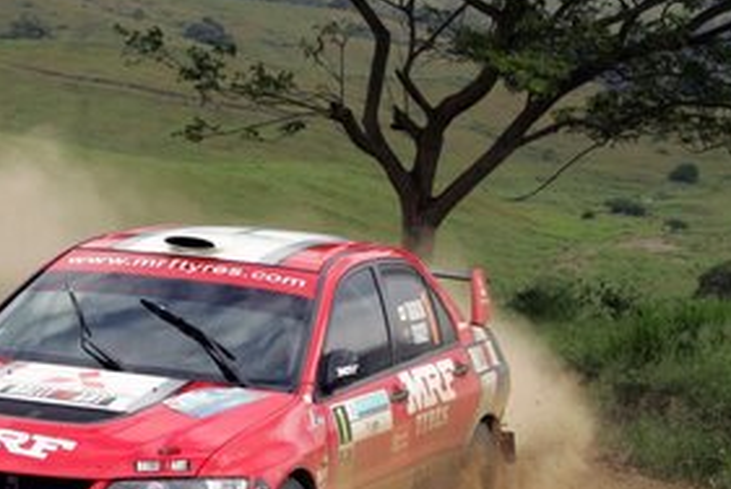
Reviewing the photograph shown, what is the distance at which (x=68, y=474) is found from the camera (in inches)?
283

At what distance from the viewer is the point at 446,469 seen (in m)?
9.74

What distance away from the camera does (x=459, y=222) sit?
6438 centimetres

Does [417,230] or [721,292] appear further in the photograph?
[721,292]

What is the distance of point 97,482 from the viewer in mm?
7231

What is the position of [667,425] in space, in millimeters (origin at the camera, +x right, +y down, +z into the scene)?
(2358, 1419, 15151)

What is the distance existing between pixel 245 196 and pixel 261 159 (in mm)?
21818

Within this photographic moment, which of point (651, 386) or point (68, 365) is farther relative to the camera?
point (651, 386)

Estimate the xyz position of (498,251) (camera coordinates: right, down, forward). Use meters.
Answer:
(4.03, 0.20, 58.70)

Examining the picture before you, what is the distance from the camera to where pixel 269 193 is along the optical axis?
59.6m

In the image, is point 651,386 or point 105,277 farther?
point 651,386

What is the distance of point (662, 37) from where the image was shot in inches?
911

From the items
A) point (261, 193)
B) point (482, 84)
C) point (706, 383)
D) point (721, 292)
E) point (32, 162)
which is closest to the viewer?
point (706, 383)

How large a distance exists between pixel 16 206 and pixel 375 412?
3075 centimetres

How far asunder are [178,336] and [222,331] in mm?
209

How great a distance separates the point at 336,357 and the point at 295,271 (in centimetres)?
63

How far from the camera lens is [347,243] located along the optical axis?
9.70 metres

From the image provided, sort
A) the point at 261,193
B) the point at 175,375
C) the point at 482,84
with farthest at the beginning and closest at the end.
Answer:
the point at 261,193 > the point at 482,84 > the point at 175,375

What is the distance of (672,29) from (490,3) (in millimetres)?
2500

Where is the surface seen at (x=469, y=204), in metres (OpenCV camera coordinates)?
(3.80, -1.47, 70.44)

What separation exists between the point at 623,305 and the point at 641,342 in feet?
21.9

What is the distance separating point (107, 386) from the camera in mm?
7903

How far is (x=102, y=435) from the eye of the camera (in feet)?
24.3
